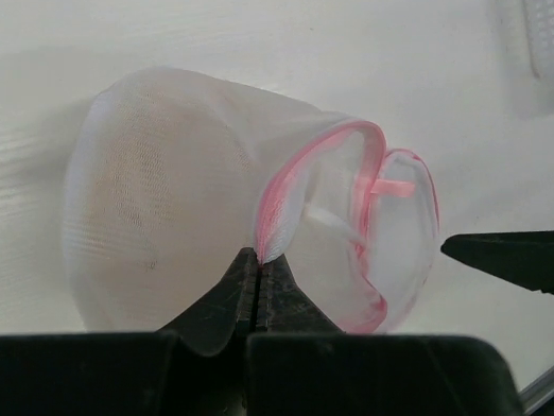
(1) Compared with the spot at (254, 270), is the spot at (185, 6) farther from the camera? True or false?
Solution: True.
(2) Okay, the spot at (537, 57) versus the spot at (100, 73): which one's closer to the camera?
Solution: spot at (100, 73)
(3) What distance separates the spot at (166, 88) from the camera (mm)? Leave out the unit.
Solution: 278
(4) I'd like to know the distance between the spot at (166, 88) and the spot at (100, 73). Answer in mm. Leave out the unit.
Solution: 42
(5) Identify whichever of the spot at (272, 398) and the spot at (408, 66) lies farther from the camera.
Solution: spot at (408, 66)
